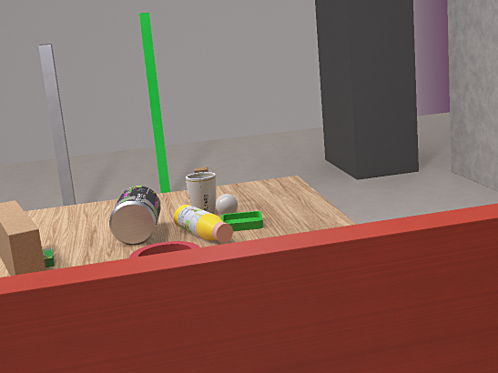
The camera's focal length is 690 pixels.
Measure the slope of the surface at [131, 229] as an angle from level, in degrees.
90
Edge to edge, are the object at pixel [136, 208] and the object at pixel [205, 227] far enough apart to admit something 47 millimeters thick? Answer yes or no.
no
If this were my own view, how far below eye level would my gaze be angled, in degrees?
14
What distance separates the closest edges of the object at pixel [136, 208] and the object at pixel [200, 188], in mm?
58
